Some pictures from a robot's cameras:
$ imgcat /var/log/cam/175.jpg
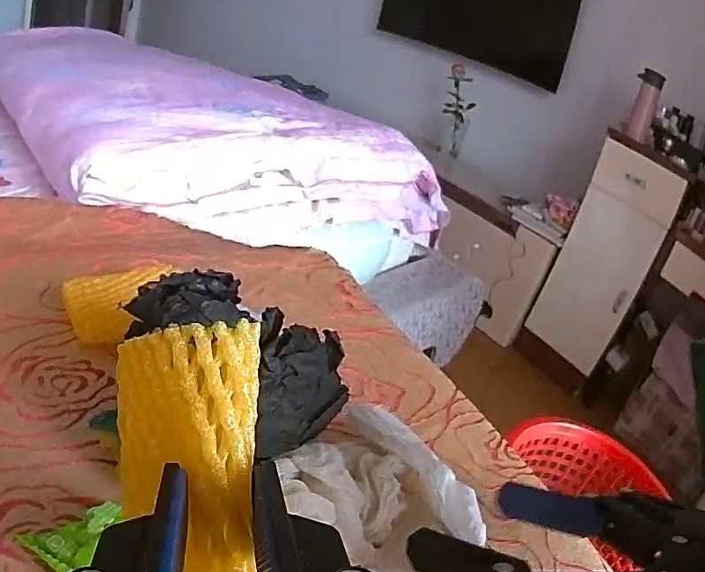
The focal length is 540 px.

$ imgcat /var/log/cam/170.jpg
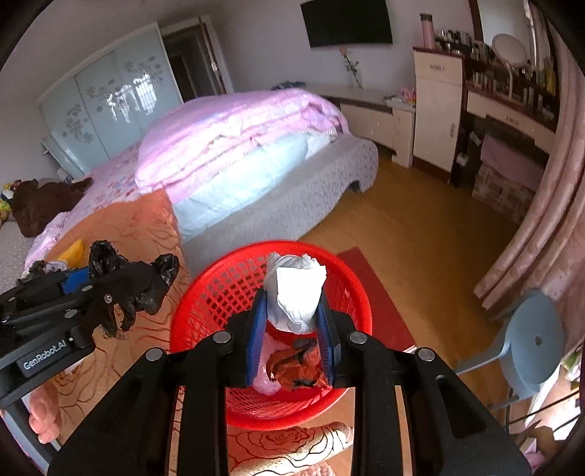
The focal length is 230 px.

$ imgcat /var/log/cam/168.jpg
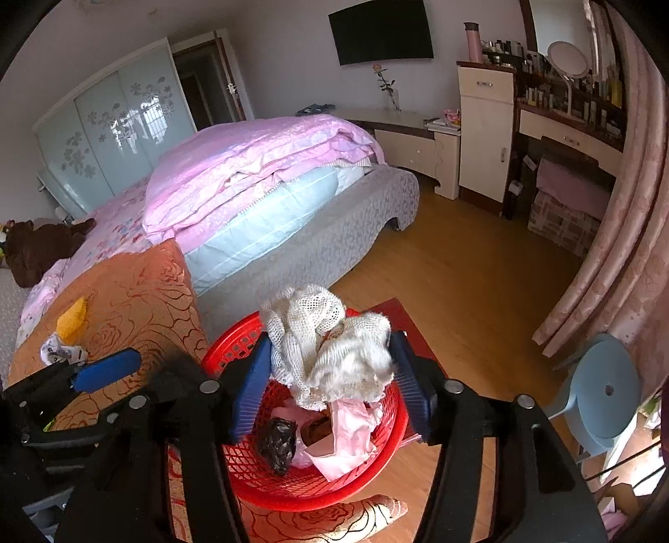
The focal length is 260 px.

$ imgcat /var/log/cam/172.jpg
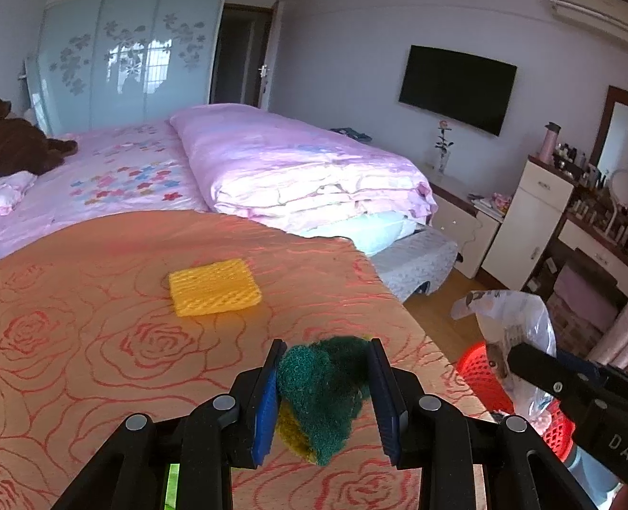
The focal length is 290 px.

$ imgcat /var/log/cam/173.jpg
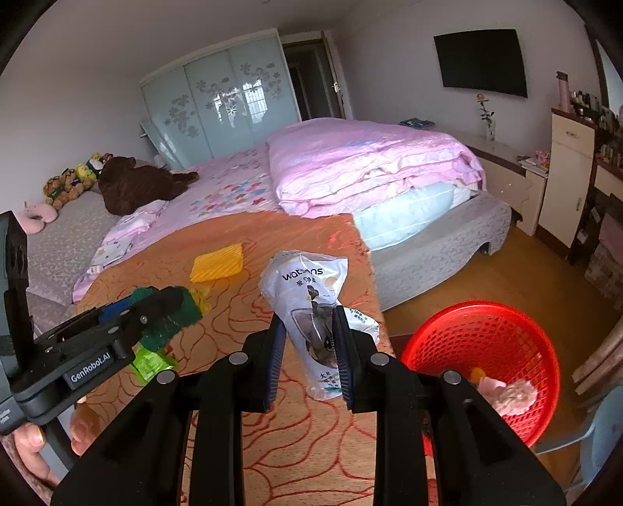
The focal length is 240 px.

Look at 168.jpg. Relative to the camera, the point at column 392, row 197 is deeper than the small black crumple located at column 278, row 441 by 0.76 m.
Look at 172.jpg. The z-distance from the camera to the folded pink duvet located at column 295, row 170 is 0.75 m.
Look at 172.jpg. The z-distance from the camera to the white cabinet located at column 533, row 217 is 1.16 m.
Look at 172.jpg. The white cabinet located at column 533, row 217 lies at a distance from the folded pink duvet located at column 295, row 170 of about 1.21 m.
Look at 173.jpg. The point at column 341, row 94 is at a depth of 3.22 m.
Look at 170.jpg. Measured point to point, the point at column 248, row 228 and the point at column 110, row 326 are 0.70 m apart.
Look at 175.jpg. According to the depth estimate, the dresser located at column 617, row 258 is 1.49 m from the camera.
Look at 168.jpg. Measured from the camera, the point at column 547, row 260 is 0.87 m away.
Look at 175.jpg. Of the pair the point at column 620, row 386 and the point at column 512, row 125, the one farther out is the point at column 512, row 125.
